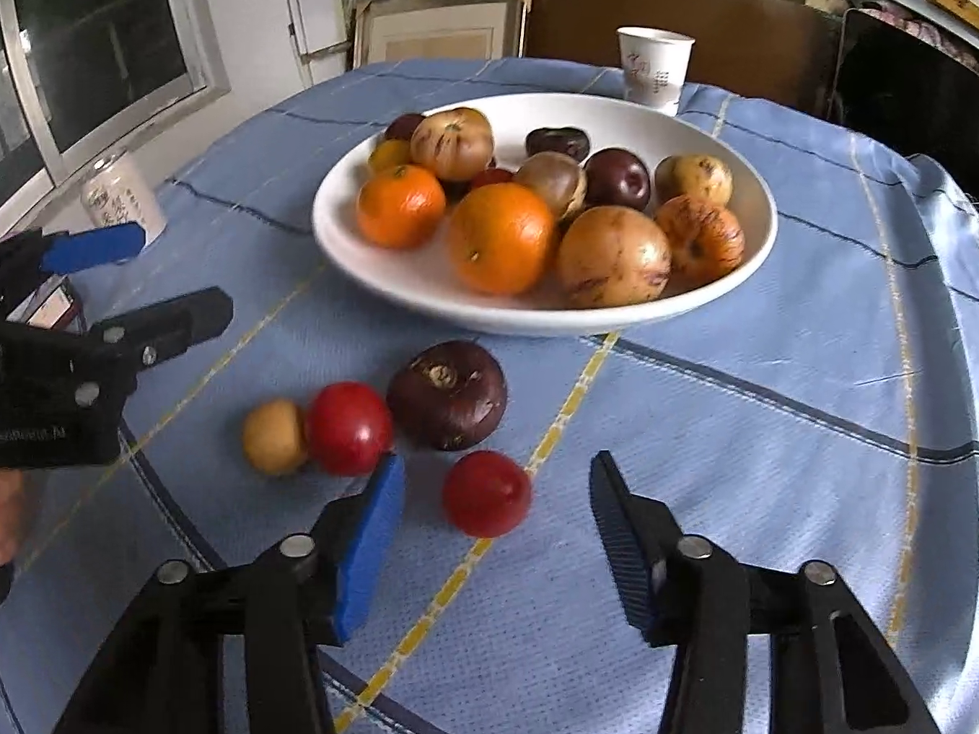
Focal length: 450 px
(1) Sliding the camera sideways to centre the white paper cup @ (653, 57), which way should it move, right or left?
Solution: right
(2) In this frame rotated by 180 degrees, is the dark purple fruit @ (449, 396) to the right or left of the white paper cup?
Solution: right
